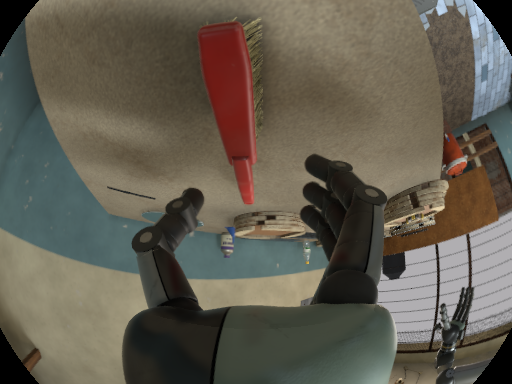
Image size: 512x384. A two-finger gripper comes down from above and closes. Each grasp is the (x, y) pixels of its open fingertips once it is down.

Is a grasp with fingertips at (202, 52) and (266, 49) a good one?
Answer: No

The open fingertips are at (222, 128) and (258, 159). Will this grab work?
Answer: No

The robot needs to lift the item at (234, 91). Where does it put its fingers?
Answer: [[218, 139], [265, 137]]

